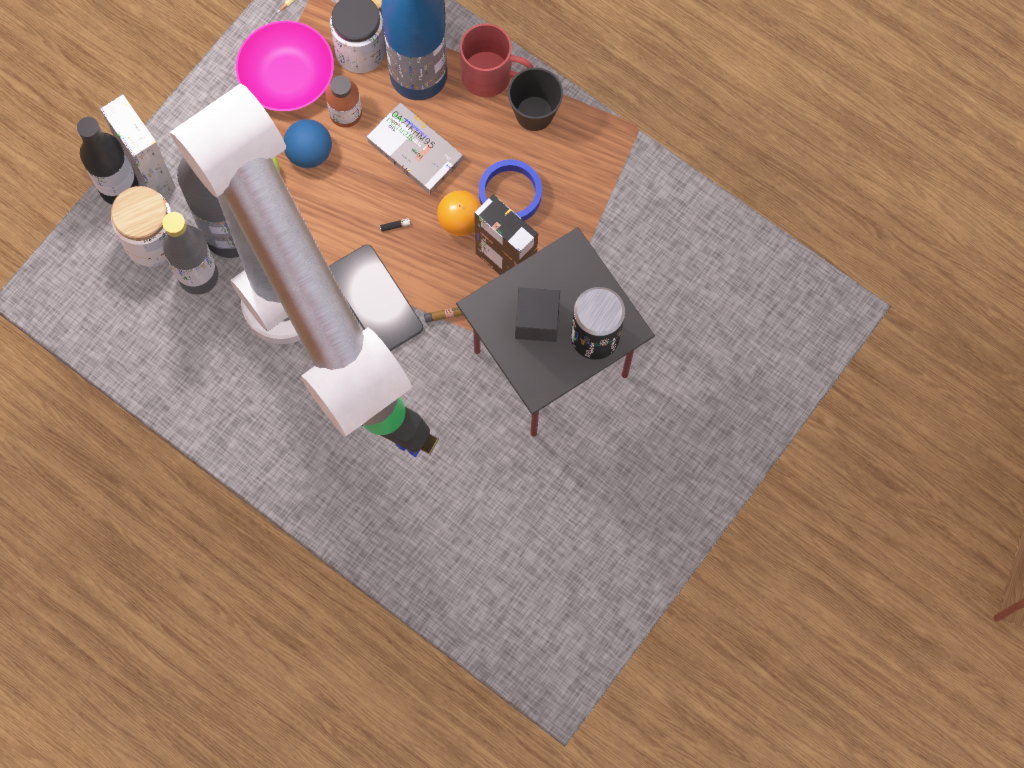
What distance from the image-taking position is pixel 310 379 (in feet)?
7.525

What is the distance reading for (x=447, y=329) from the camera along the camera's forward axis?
9.468ft

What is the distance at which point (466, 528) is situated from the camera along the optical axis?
280.9 cm

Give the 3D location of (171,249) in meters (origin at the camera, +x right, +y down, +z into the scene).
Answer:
(-0.475, -0.188, 2.741)

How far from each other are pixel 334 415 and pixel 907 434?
1.512m

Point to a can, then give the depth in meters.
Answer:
(597, 323), 2.532 meters

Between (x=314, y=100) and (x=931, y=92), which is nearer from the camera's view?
(x=314, y=100)

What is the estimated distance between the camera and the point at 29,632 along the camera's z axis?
11.109ft

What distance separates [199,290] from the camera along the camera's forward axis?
2.879 metres

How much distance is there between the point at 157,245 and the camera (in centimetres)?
282.8

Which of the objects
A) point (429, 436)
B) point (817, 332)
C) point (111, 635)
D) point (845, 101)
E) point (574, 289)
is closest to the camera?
point (429, 436)

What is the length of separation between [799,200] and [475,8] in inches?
27.85

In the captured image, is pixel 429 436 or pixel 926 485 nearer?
pixel 429 436

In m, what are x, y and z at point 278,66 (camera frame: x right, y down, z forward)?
(-0.355, -0.482, 2.987)

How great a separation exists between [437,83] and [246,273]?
470 mm

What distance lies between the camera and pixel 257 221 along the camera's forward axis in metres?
2.246

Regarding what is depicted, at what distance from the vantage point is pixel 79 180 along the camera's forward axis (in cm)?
360.2

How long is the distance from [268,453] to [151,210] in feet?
1.263
